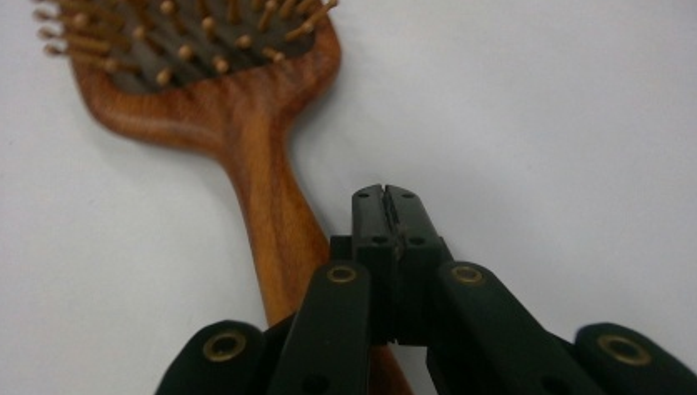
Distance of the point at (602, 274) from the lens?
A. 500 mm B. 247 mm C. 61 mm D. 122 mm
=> D
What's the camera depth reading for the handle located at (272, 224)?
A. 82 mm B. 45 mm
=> A
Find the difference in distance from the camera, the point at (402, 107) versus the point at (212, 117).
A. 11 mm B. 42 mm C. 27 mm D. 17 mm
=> B
